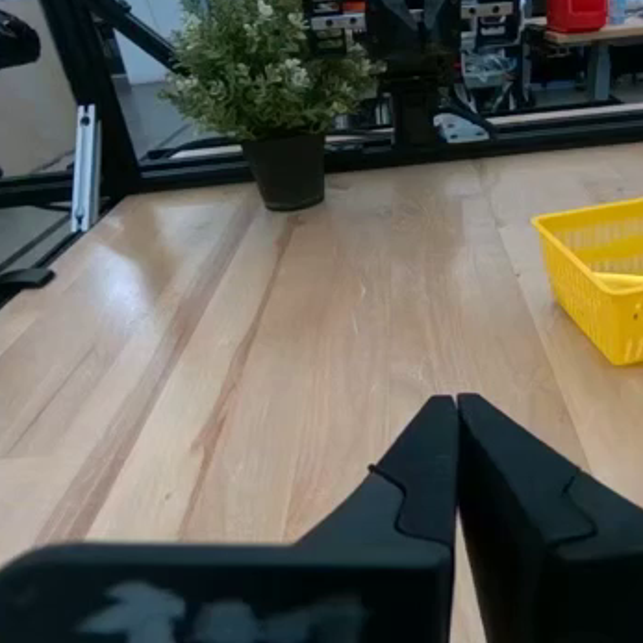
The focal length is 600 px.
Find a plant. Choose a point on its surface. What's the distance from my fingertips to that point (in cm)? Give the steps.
Where the fingertips would meet: pixel (452, 417), depth ≈ 10.9 cm
Plant: pixel (262, 91), depth ≈ 51.6 cm
Ahead = object depth - fingertip depth = 51.6 - 10.9 = 40.7 cm
Right of the fingertips ≈ -12.5 cm
Down from the fingertips ≈ -21.3 cm
Total distance = sqrt(ahead^2 + right^2 + down^2) = sqrt(40.7^2 + (-12.5)^2 + (-21.3)^2) = 47.6 cm
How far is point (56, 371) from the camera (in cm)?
39.6
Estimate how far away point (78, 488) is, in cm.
30.0
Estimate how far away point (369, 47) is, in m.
0.516
